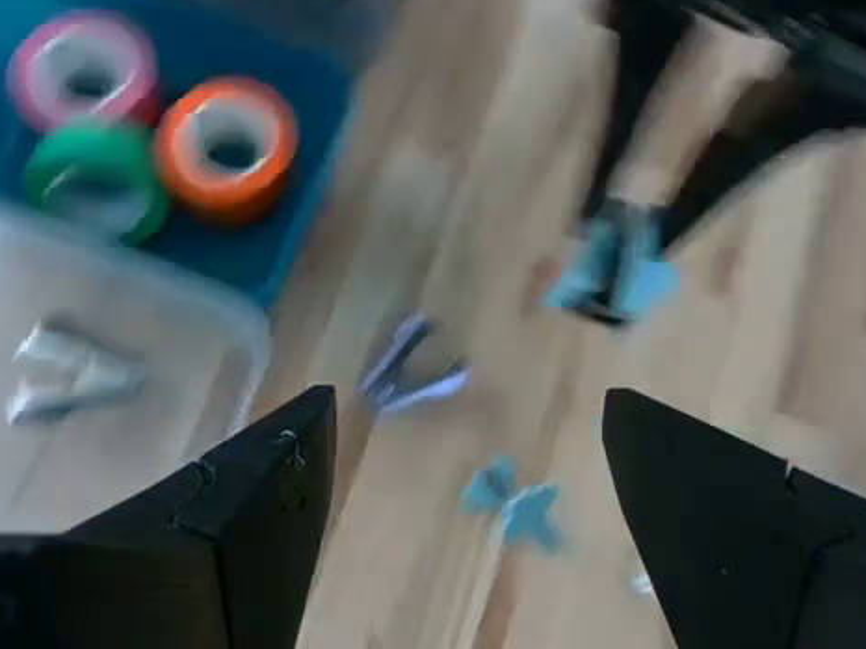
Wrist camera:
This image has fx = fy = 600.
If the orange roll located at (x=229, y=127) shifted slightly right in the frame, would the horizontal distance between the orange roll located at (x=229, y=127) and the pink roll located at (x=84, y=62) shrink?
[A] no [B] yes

[A] no

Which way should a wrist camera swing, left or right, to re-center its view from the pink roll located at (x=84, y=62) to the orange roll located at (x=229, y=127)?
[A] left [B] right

[B] right

